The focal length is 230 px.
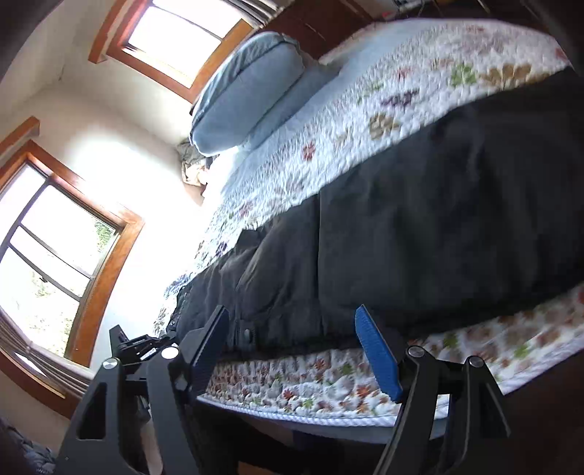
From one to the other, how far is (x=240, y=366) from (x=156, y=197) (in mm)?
2068

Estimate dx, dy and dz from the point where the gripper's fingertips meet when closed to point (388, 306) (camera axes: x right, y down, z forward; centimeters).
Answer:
(7.7, 1.0, 3.8)

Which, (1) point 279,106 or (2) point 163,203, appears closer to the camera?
(1) point 279,106

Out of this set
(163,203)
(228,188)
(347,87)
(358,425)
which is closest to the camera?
(358,425)

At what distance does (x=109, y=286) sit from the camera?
1.29m

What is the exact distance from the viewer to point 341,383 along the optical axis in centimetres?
17.9

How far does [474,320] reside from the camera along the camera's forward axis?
119mm

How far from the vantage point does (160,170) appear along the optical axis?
6.352 feet

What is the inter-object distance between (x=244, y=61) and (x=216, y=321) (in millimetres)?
982

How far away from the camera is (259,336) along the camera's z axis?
0.870 ft

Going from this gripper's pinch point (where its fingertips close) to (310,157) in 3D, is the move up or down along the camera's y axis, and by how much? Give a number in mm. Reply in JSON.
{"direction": "up", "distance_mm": 265}

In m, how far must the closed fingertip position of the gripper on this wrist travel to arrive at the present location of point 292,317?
0.12

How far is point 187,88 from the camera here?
1.54 metres

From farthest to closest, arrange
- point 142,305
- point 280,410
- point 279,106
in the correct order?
1. point 142,305
2. point 279,106
3. point 280,410

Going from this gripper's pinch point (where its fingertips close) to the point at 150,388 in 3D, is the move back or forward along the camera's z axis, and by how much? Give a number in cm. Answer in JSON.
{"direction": "back", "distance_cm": 7.8}

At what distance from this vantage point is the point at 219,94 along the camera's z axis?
75.6 cm

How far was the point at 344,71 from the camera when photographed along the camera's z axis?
699mm

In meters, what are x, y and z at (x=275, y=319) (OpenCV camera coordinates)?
(-0.021, 0.085, 0.259)

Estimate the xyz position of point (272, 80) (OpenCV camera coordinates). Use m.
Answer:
(-0.073, -0.614, 0.652)

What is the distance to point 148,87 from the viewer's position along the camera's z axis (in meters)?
1.46

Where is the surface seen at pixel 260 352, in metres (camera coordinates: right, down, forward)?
(-0.045, 0.146, 0.289)

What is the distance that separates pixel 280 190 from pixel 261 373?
0.45m

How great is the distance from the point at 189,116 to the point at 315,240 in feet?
7.50

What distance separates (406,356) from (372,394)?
118mm

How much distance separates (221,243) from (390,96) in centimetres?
65.0

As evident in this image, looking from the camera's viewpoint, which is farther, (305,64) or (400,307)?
(305,64)

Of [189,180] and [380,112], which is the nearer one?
[380,112]
